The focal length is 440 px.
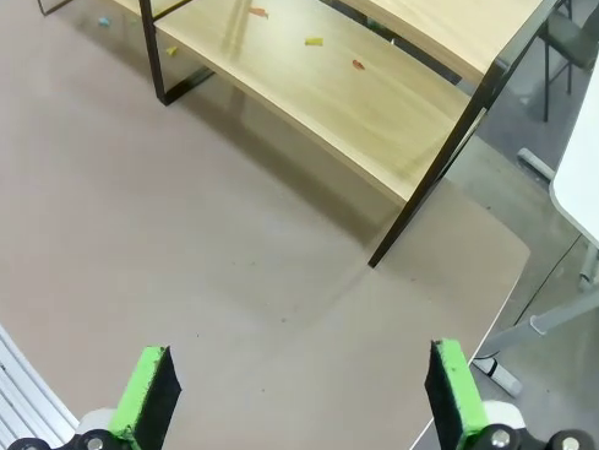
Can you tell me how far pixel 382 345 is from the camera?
1.740ft

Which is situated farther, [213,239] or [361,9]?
[213,239]

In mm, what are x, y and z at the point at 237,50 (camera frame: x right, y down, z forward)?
(-75, -212, 510)

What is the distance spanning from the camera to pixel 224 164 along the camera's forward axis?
62.1 centimetres

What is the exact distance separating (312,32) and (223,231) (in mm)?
284

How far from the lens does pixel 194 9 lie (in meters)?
0.539

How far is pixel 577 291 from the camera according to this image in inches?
57.68

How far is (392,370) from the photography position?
0.517 m

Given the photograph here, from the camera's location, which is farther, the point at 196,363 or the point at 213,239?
the point at 213,239

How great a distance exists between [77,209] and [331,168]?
1.198 feet

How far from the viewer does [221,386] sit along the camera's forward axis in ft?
1.594

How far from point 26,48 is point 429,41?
0.766 meters

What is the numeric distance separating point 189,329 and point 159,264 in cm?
9.3

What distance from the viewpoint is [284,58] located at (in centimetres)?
51.3

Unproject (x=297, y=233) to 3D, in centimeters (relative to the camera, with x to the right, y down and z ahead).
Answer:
(-0.3, 1.1, 58.5)

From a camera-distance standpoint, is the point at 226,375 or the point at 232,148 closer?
the point at 226,375

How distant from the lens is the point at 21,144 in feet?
1.971

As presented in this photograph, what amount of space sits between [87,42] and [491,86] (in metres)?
0.722

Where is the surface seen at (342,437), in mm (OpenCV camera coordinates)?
(51, 245, 475)

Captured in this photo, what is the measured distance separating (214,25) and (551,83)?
2151mm

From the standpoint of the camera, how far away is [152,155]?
61.5 centimetres

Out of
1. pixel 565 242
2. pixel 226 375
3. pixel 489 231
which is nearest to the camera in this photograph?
pixel 226 375

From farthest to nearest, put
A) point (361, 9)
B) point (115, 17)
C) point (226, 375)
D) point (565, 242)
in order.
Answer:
point (565, 242) > point (115, 17) > point (226, 375) > point (361, 9)
